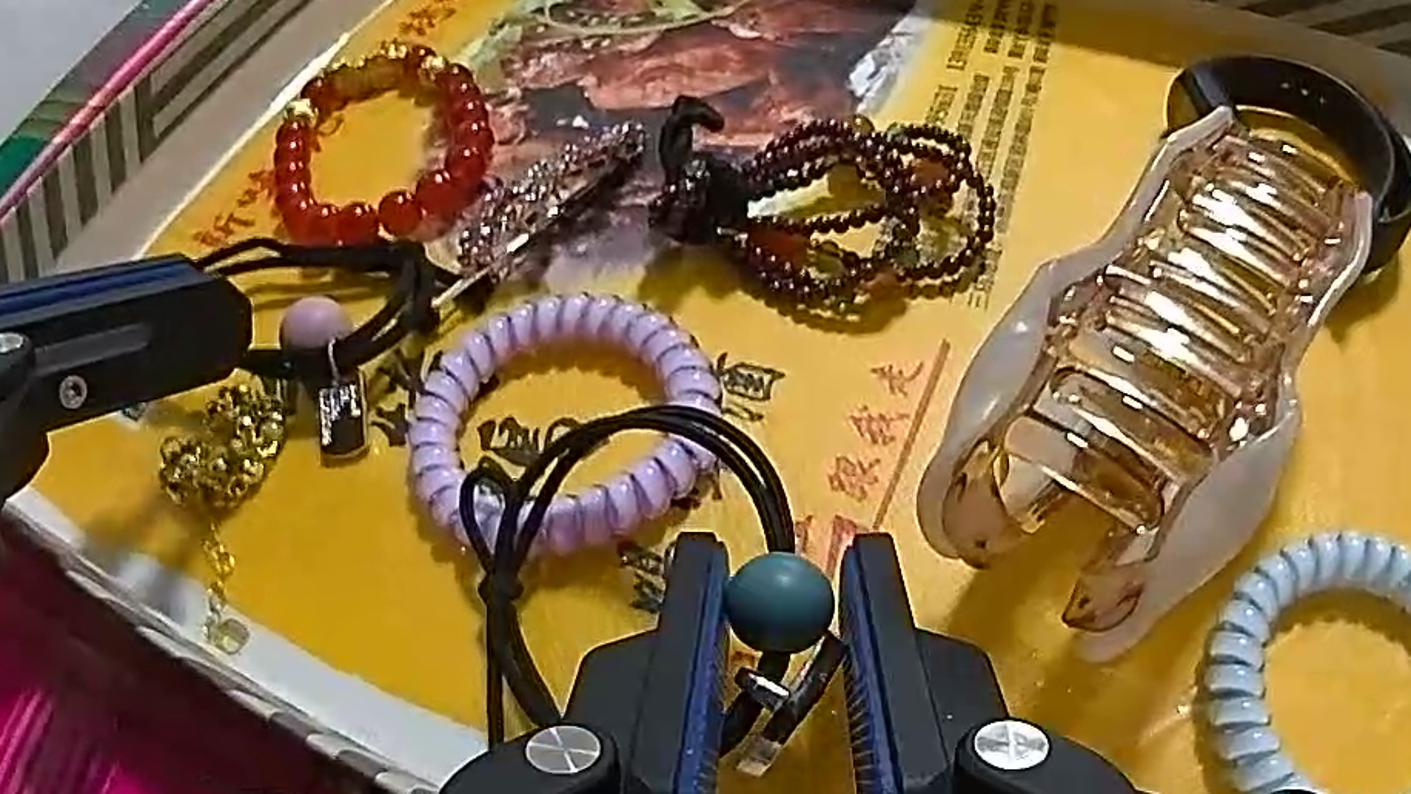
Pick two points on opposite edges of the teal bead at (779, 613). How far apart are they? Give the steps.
Actual size ≈ 1.3 cm
Endpoints: (779, 552), (779, 652)
Size in pixels = 652 − 552 = 100 px
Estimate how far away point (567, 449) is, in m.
0.15
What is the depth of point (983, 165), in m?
0.20
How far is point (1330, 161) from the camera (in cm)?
19.3
